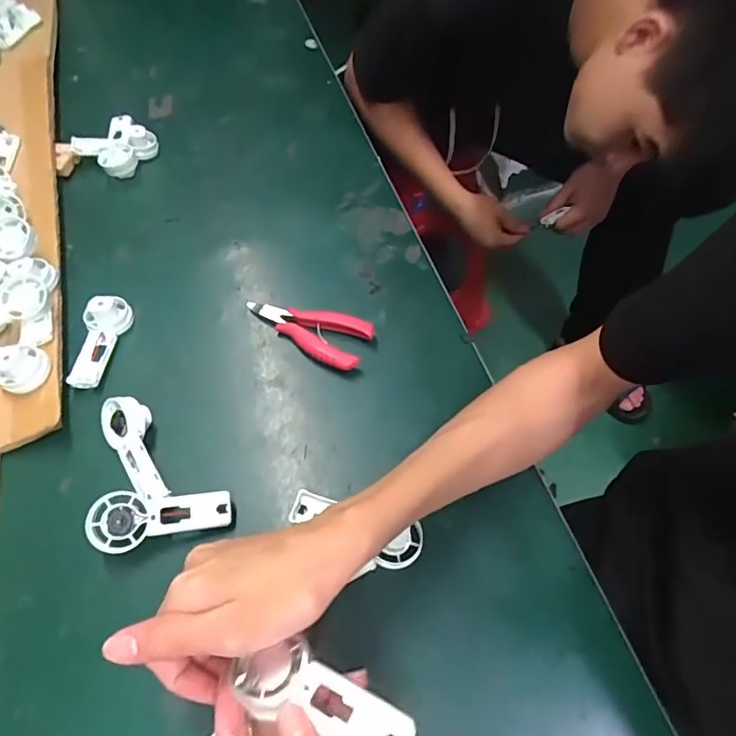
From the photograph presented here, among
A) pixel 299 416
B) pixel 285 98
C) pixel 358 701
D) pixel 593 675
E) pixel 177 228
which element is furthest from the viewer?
pixel 285 98

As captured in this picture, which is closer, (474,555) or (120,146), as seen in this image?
(474,555)

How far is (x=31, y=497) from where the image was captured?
383 millimetres

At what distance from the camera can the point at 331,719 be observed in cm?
22.7

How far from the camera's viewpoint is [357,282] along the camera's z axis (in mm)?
492

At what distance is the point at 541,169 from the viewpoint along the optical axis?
1.042 metres

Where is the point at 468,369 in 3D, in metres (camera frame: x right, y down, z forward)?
(0.087, 0.001, 0.436)

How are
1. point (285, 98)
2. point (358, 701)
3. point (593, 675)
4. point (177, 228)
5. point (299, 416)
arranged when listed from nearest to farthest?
point (358, 701), point (593, 675), point (299, 416), point (177, 228), point (285, 98)

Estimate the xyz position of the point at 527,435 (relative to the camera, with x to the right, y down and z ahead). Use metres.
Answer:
(0.110, 0.046, 0.347)

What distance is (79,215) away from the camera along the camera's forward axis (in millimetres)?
547

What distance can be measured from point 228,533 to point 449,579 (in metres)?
0.160

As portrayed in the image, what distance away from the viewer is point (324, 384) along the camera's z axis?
431mm

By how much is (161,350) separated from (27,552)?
7.33 inches

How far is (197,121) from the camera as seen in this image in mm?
621

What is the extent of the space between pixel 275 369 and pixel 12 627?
25.6 centimetres

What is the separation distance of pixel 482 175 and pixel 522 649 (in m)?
1.367

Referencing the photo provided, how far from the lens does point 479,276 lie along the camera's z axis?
134.3 centimetres

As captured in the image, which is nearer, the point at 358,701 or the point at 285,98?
the point at 358,701

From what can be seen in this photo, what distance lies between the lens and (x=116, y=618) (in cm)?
34.2

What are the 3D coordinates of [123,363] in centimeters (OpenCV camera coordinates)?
(-21.7, -0.4, 44.8)

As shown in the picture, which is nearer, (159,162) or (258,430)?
(258,430)

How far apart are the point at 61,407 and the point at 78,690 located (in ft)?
0.659

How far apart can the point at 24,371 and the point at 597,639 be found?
0.467 meters
